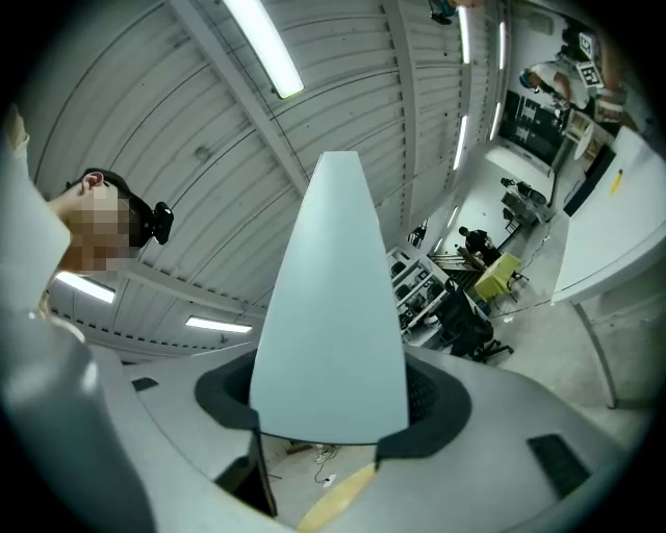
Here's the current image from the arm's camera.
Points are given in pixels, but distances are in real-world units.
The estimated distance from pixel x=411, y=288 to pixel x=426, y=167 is 2.80 m.
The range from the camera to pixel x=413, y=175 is 2.67 m.
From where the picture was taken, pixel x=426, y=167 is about 2.97 m away.
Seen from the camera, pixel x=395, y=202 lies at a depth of 3.33 m.
